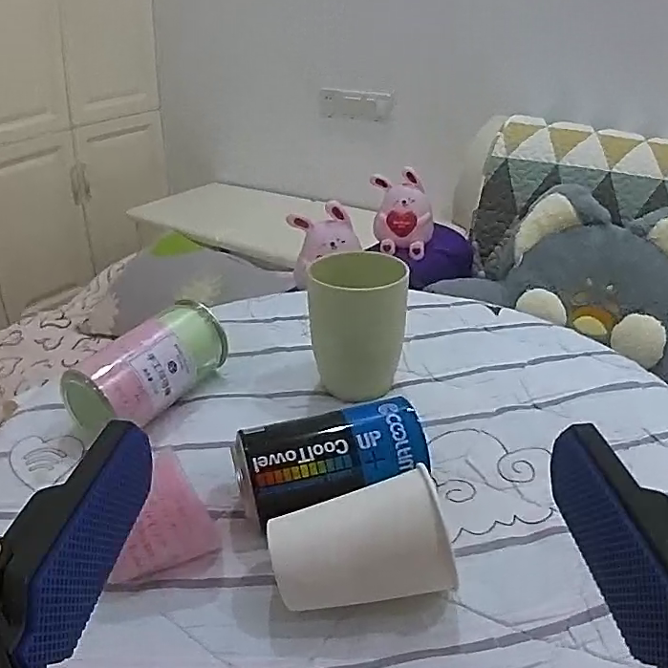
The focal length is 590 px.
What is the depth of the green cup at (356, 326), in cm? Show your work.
True span ≈ 7.3 cm
Endpoints: (310, 326), (405, 326)
Apparent span = 405 − 310 = 95 px
Depth = focal length × true span ÷ apparent span = 590 × 7.3 ÷ 95 = 45.3 cm
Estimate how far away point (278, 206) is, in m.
1.784
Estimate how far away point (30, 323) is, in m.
1.486
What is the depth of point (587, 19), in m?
1.126
